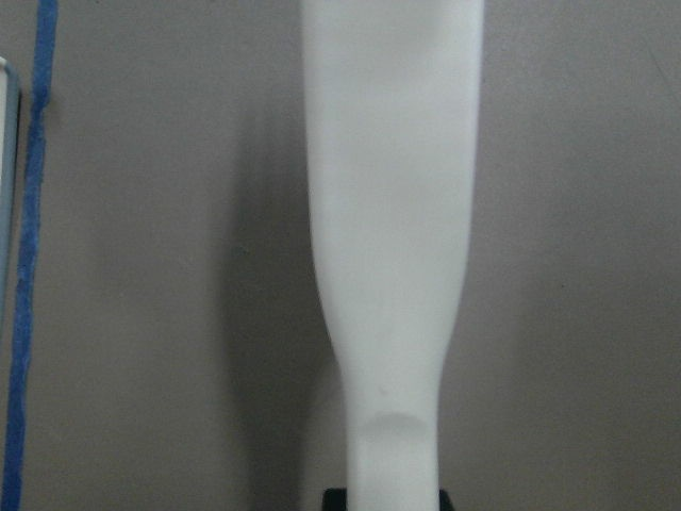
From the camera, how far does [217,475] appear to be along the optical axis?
0.822ft

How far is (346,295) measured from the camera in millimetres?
122

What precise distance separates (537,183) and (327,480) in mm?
186

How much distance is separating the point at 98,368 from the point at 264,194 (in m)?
0.122

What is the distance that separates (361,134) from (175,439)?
20.1 centimetres

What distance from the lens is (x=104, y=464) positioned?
0.249m

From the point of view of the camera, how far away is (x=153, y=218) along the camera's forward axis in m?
0.248

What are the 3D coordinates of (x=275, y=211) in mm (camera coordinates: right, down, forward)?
(-34, -22, 249)

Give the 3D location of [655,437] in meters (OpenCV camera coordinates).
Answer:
(0.164, 0.096, 0.256)

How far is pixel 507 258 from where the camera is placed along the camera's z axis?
0.252 m

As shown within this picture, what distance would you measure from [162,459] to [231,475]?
0.118 feet

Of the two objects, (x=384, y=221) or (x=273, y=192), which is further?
(x=273, y=192)

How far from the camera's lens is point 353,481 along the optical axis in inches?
4.89

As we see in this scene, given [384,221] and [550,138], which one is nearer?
[384,221]

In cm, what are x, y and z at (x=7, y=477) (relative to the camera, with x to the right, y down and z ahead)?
(-17.0, 11.4, 24.8)

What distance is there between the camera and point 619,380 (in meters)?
0.255

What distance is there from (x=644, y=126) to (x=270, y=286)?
0.683 ft

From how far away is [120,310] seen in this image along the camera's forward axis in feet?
0.814

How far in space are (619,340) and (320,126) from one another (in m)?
0.214

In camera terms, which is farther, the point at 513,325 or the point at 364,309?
the point at 513,325

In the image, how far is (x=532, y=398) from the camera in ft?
0.833
